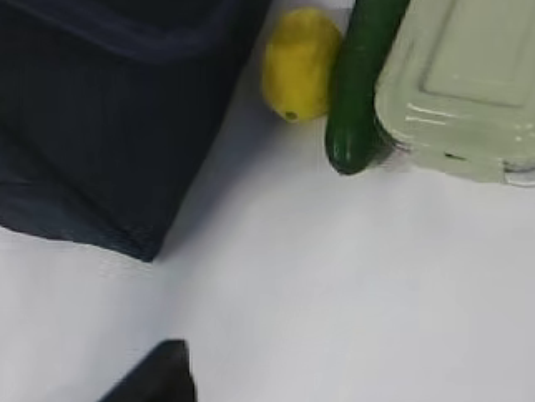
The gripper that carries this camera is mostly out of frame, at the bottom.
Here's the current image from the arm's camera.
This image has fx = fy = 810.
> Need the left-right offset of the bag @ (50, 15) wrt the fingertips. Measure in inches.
4.8 to the left
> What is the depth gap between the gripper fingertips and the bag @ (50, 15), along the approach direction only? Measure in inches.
9.5
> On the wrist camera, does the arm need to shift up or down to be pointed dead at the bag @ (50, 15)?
up
